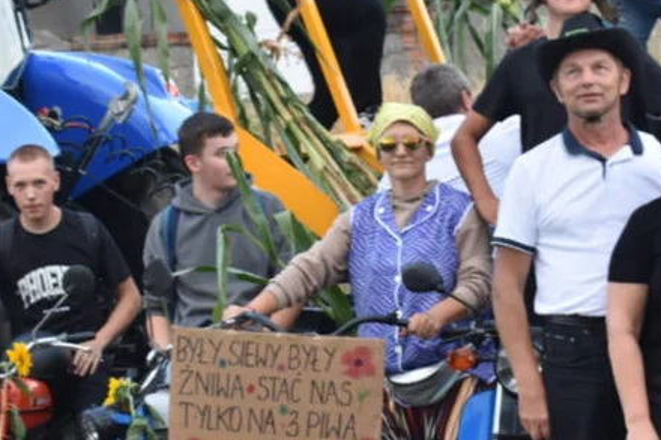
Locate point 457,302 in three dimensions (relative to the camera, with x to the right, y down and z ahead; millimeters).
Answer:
(358, 233, 5978)

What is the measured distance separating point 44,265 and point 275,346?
1.47m

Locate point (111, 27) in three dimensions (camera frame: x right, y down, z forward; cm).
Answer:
(-240, -211, 2346)

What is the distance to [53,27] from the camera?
86.2ft

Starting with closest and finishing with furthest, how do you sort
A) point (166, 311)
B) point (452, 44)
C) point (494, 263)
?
point (494, 263) < point (166, 311) < point (452, 44)

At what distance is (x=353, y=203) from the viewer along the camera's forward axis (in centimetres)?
747

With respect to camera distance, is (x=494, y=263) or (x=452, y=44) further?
(x=452, y=44)

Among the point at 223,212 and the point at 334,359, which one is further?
the point at 223,212

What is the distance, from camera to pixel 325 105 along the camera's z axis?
835 cm

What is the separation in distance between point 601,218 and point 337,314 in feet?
4.55

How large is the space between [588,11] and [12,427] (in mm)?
2217

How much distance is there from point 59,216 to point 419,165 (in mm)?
1515

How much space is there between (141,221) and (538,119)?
3294mm

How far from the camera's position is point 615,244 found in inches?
217

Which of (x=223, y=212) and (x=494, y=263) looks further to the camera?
(x=223, y=212)

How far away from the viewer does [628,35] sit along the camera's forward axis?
5666 millimetres

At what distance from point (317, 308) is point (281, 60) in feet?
4.79

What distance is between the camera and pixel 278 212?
6.89 m

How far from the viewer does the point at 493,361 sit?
6030 millimetres

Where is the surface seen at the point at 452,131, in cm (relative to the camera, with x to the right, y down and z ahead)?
(41, -30, 714)

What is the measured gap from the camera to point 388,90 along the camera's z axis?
1080 centimetres

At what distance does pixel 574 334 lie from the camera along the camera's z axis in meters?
5.58

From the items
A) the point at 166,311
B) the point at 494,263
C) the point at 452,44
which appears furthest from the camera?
the point at 452,44
